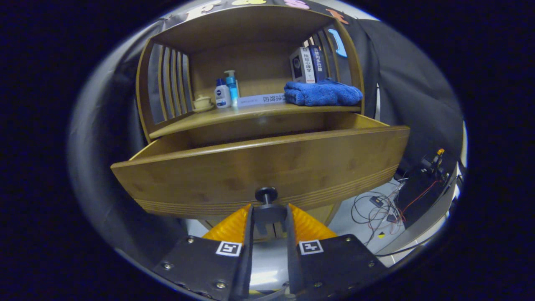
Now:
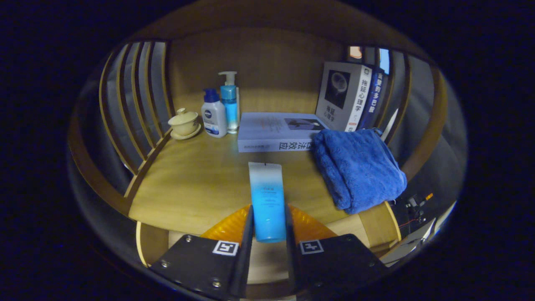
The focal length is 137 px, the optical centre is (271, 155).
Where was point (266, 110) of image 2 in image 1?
[258, 94]
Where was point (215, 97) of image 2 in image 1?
[222, 82]
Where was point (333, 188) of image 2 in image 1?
[294, 98]
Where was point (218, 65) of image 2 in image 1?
[223, 69]
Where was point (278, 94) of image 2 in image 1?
[263, 82]
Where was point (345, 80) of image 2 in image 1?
[298, 60]
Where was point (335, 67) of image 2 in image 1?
[293, 56]
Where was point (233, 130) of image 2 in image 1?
[235, 104]
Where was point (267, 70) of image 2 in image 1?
[253, 69]
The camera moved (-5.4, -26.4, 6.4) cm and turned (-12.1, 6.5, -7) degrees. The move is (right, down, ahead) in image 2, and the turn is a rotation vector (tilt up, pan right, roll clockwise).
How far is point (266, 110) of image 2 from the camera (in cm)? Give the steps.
Match in image 1: (258, 94)
Lens distortion: too large to triangulate
Depth ≈ 38.6 cm
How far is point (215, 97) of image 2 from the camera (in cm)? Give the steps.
Match in image 1: (222, 82)
Lens distortion: too large to triangulate
Depth ≈ 25.5 cm
